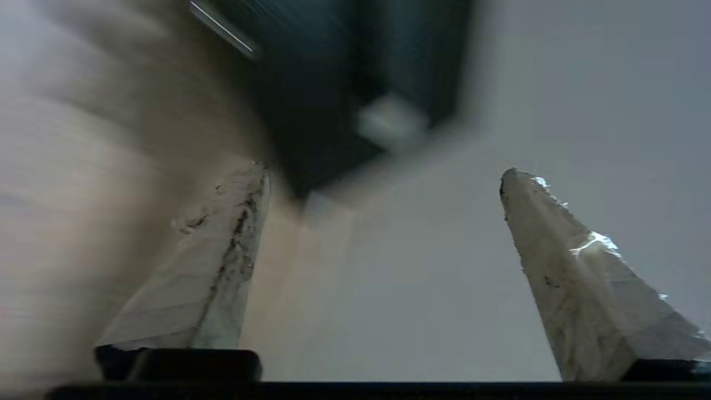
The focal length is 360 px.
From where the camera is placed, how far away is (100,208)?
0.315 metres

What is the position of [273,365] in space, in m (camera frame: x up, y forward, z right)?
(-0.305, 0.665, -0.155)

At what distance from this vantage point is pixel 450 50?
8.94 inches

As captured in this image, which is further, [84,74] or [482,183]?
[482,183]

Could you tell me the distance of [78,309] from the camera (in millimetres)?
365

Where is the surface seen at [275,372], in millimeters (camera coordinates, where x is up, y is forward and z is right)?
(-328, 684, -155)

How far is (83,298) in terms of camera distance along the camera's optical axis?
36.0 cm

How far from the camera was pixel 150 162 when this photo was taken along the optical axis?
31.5cm

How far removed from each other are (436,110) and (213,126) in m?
0.202

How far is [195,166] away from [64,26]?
0.140 meters

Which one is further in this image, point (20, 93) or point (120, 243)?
point (120, 243)

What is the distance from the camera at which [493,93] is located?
414 mm

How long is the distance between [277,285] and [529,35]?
44.7 cm

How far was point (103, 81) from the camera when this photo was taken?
0.263m

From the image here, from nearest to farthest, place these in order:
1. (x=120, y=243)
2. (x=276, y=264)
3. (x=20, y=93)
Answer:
(x=20, y=93) < (x=120, y=243) < (x=276, y=264)

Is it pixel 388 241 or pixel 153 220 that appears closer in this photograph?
pixel 153 220

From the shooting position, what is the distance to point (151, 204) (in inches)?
13.34

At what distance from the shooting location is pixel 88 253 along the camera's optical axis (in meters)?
0.334

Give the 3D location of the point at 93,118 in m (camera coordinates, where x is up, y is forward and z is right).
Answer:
(0.064, 0.273, -0.203)

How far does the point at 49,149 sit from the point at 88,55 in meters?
0.080

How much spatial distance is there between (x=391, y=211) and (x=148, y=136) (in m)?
0.331

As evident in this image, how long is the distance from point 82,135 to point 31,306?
189 millimetres

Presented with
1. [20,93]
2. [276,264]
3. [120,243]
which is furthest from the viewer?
[276,264]
